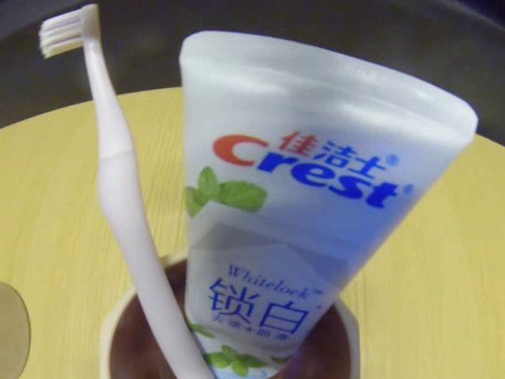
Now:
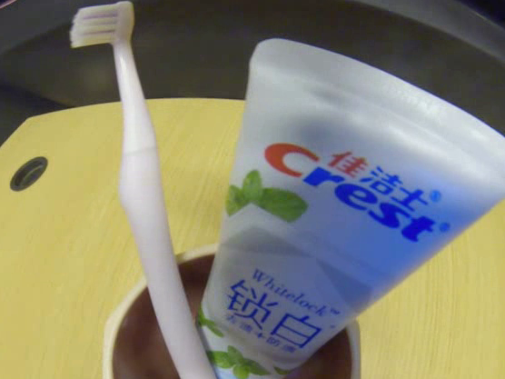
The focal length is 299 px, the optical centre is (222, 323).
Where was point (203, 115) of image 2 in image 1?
[138, 105]
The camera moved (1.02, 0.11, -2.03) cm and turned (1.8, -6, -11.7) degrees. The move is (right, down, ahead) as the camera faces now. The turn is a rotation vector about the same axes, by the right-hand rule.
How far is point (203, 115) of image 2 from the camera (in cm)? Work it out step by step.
Match in image 1: (138, 105)
Lens distortion: too large to triangulate
Estimated depth ~ 25.6 cm
